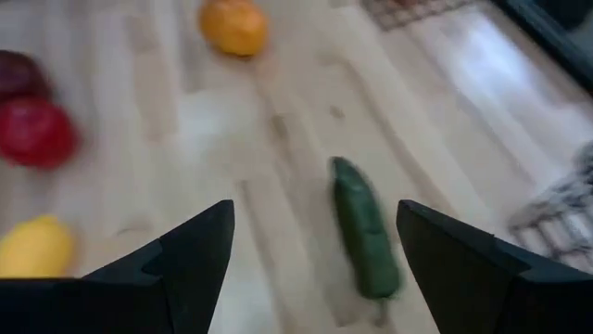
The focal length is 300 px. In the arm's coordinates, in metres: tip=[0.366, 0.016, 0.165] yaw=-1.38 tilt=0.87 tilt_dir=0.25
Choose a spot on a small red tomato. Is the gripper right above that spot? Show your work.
Small red tomato: pixel (38, 134)
Where the gripper would land: (321, 282)
Offset right in the picture ≈ -0.259 m
Offset up in the picture ≈ 0.122 m
Picture right, in the arm's axes = (cos(yaw), sin(yaw)) = (cos(-1.38), sin(-1.38)) = (0.190, -0.982)
Picture up, in the arm's axes = (-sin(yaw), cos(yaw)) = (0.982, 0.190)
Move = offset right · picture right + offset up · picture up = -0.259 · (0.190, -0.982) + 0.122 · (0.982, 0.190) = (0.071, 0.278) m
Goal = tip + move = (0.366, 0.016) + (0.071, 0.278) = (0.437, 0.294) m
Distance to move = √(0.071² + 0.278²) = 0.287 m
Lined up (within 0.02 m)? 0.287 ≥ 0.02, so no
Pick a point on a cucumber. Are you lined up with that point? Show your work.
Cucumber: pixel (365, 237)
Where the gripper would land: (321, 282)
Offset right in the picture ≈ 0.036 m
Offset up in the picture ≈ 0.031 m
Picture right, in the arm's axes = (cos(yaw), sin(yaw)) = (cos(-1.38), sin(-1.38)) = (0.190, -0.982)
Picture up, in the arm's axes = (-sin(yaw), cos(yaw)) = (0.982, 0.190)
Move = offset right · picture right + offset up · picture up = 0.036 · (0.190, -0.982) + 0.031 · (0.982, 0.190) = (0.037, -0.029) m
Goal = tip + move = (0.366, 0.016) + (0.037, -0.029) = (0.403, -0.013) m
Distance to move = √(0.037² + (-0.029)²) = 0.047 m
Lined up (within 0.02 m)? 0.047 ≥ 0.02, so no
